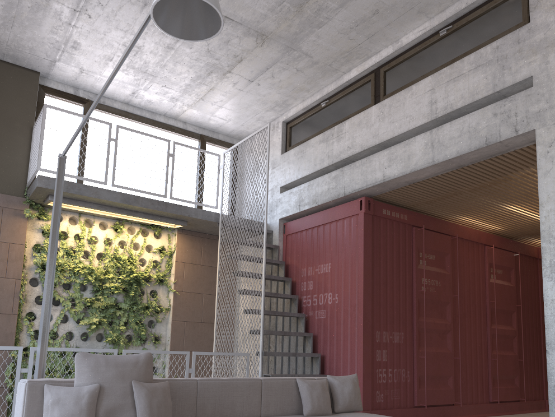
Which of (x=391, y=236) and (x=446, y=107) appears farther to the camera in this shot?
(x=391, y=236)

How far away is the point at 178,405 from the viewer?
364 cm

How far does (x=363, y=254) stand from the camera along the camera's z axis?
6.66m

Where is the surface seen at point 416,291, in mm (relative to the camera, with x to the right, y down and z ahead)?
(2046, 1208, 7110)

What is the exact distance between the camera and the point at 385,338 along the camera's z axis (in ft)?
21.7

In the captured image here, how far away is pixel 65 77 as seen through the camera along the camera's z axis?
7.96m

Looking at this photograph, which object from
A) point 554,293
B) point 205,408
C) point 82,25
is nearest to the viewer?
point 205,408

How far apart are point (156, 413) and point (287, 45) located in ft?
17.4

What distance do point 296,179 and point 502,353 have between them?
15.0 feet

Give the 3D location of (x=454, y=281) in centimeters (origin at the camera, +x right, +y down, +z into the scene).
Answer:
(284, 116, 776)

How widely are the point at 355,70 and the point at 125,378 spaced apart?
18.5ft

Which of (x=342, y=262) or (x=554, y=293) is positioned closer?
(x=554, y=293)

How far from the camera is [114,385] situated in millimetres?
3231

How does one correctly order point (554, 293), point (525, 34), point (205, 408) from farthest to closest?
point (525, 34) → point (554, 293) → point (205, 408)

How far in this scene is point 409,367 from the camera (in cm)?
676

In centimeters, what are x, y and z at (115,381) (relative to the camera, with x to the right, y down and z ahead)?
(-111, 118, 324)

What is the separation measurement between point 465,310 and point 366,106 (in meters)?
3.59

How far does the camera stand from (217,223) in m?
8.03

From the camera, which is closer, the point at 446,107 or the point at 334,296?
the point at 446,107

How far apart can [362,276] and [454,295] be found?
207cm

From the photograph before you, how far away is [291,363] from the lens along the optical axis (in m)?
7.29

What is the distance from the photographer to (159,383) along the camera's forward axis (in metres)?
3.44

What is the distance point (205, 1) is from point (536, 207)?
613 centimetres
